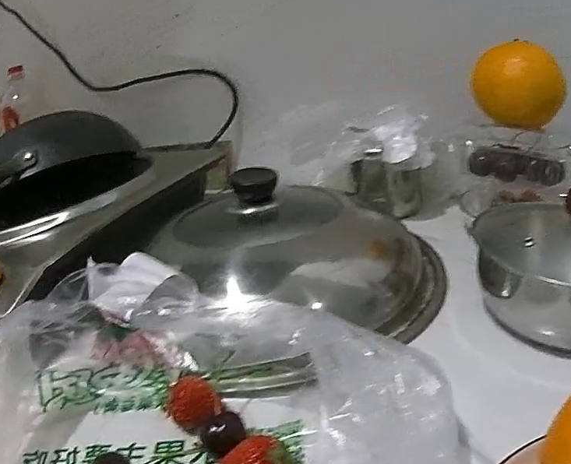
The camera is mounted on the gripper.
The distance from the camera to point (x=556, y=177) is 16.2 in.
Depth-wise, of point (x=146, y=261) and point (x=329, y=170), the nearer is point (x=146, y=261).
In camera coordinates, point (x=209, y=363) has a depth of 11.4 in.
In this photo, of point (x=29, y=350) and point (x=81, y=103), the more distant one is point (x=81, y=103).
